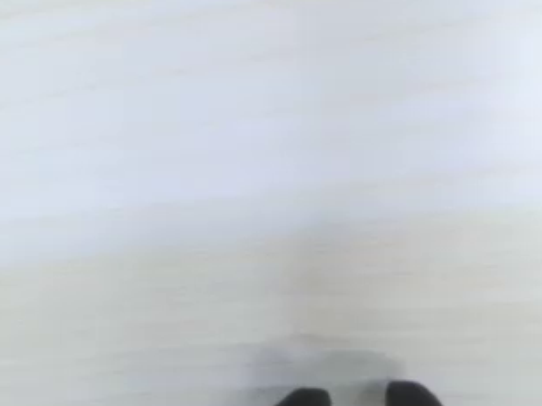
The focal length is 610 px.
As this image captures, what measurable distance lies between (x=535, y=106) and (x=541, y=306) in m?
0.040

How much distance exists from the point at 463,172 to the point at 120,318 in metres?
0.080

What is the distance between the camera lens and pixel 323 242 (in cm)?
12.8

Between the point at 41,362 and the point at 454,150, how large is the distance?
10.2cm

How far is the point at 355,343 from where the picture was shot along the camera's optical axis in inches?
5.04

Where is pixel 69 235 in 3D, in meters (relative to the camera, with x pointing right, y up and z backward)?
(-0.045, -0.007, -0.138)

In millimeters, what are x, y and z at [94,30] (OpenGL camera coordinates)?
(-39, 38, -136)

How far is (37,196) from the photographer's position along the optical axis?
139 millimetres

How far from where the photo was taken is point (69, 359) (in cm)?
13.8

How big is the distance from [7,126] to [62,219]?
0.081ft

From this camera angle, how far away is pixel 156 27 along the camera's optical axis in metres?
0.134

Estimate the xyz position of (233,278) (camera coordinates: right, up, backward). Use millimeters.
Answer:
(-8, -16, -132)

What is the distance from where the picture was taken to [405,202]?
0.126 meters

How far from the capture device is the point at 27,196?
0.139 meters

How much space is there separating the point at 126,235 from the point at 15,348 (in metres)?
0.038

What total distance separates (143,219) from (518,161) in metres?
0.079

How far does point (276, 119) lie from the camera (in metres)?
0.129

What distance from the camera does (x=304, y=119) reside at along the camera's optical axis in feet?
0.422
